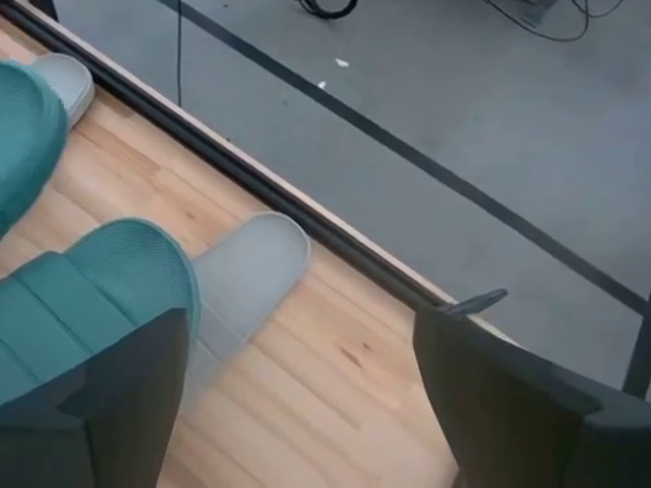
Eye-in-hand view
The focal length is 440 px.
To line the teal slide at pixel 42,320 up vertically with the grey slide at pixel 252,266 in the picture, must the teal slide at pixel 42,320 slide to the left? no
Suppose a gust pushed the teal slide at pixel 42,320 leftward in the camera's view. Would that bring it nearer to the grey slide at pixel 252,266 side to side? no
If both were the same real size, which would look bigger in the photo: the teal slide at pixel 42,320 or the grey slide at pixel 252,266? the teal slide
